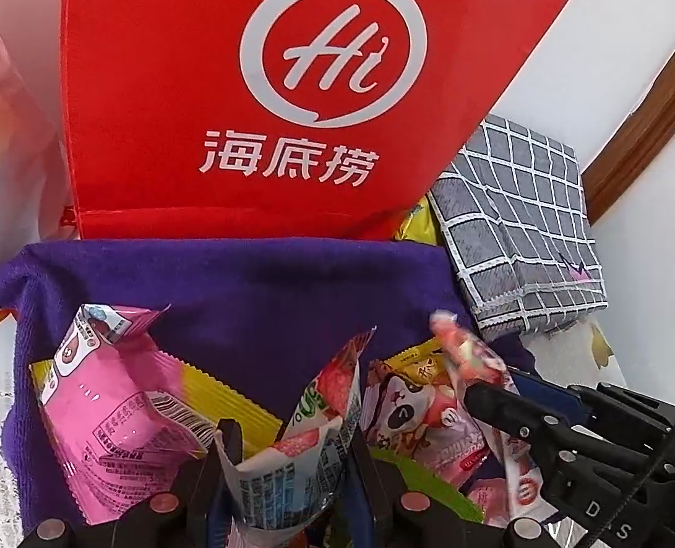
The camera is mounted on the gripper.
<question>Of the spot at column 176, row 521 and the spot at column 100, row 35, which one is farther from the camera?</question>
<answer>the spot at column 100, row 35</answer>
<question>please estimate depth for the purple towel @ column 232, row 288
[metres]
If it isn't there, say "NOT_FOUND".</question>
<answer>0.225 m</answer>
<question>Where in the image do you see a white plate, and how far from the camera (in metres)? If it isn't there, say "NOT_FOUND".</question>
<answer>NOT_FOUND</answer>
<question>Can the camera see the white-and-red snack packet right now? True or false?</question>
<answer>true</answer>
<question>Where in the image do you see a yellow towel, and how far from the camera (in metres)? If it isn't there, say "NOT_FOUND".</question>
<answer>NOT_FOUND</answer>
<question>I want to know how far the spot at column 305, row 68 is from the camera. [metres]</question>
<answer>0.148 m</answer>
